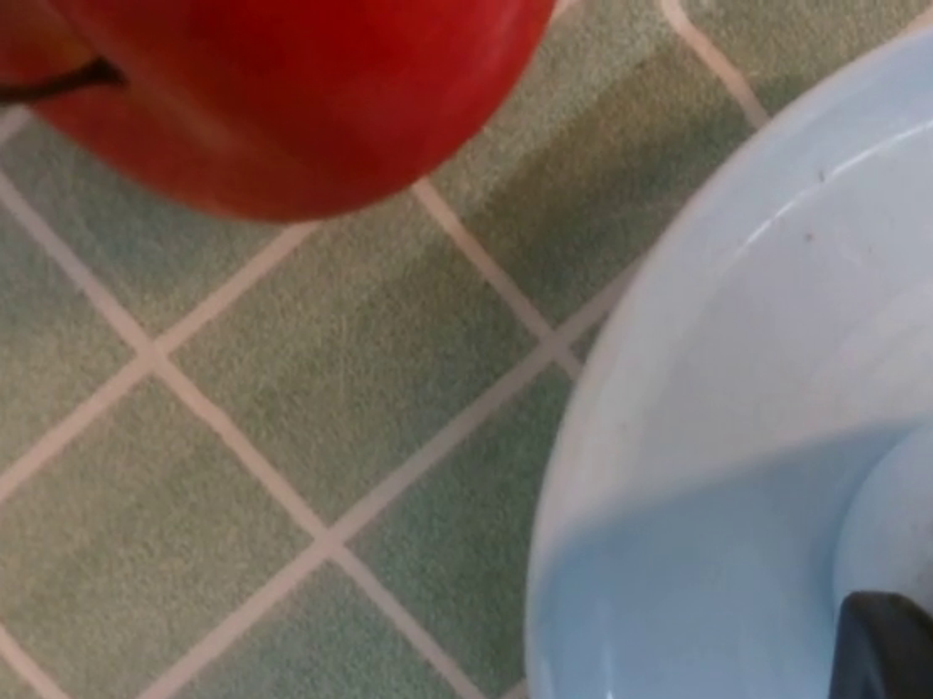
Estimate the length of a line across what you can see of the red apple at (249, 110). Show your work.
True span ~ 5.6 cm
Opposite edges: (32, 110), (495, 110)
Span in pixels = 495 - 32 = 463 px
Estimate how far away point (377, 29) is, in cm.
10.4
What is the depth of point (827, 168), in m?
0.16
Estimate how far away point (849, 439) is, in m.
0.16
